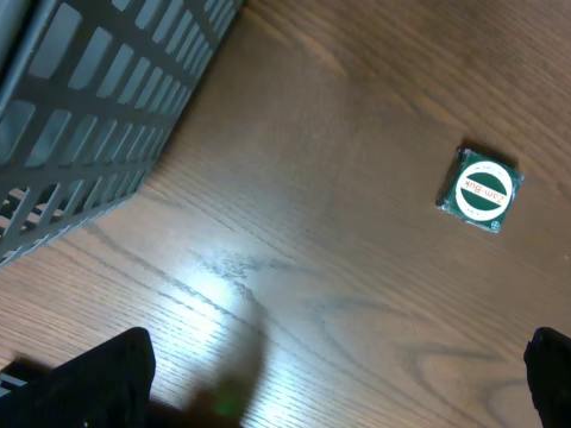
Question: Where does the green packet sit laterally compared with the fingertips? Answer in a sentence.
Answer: The arm's lateral step to align the jaws with the green packet is 0.137 m to the right.

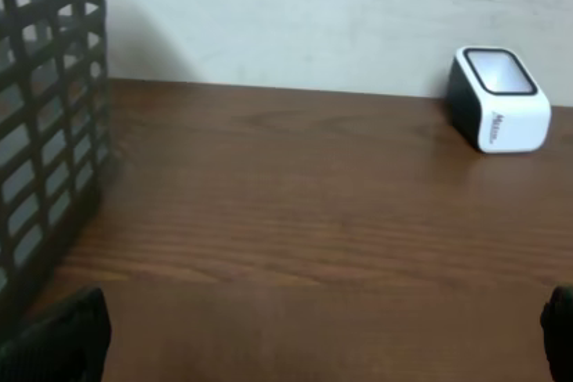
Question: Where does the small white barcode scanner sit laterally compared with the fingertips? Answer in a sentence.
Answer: The arm's lateral step to align the jaws with the small white barcode scanner is 0.186 m to the right.

